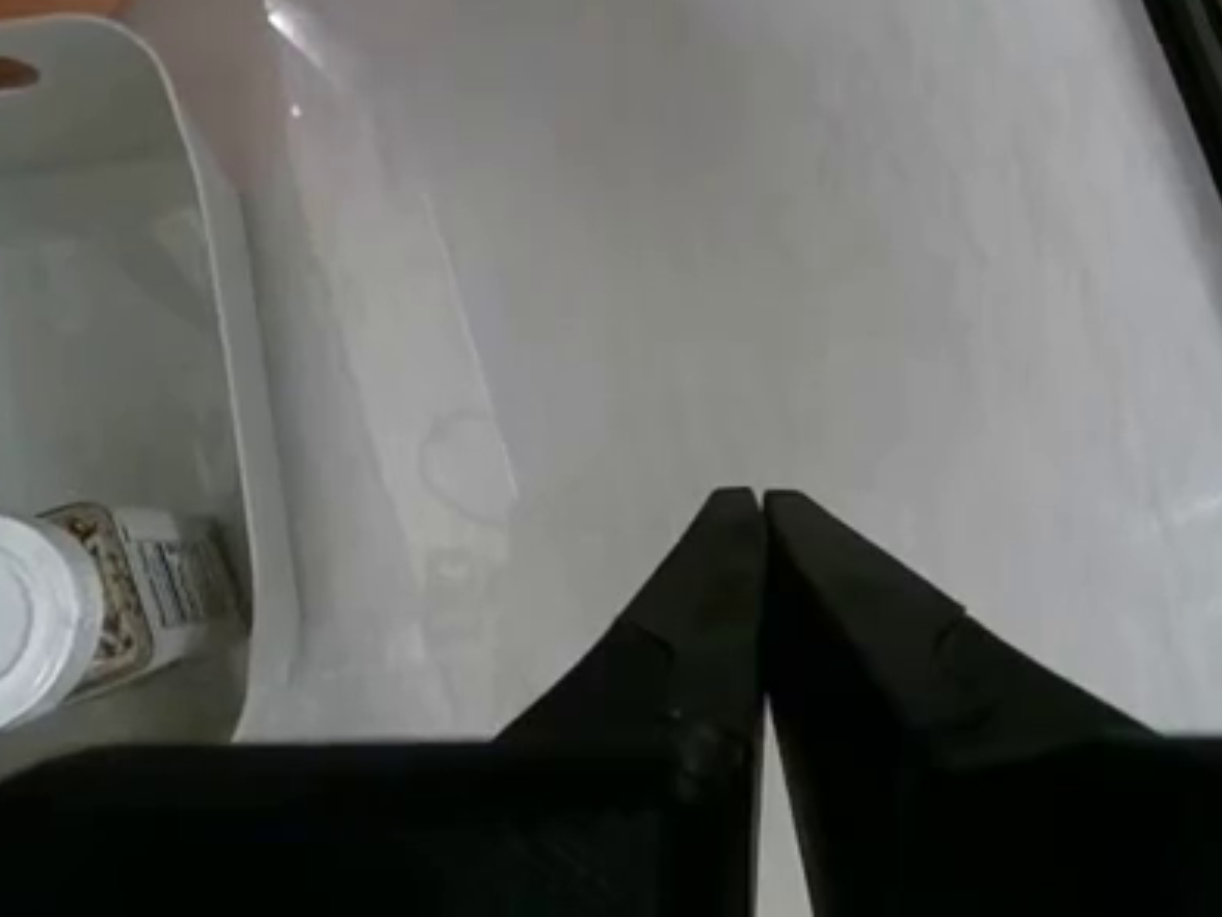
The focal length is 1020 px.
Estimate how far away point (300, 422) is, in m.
0.325
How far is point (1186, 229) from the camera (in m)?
0.375
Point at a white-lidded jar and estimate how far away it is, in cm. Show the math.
Pixel: (20, 609)
Endpoints: (3, 515), (66, 704)
Size in pixels = sqrt((66 - 3)**2 + (704 - 515)**2) = 199 px
Physical size ~ 4.2 cm
Distance from the camera = focal length * physical size / size in pixels = 1020 * 4.2 / 199 = 21.5 cm
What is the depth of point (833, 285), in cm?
35.4
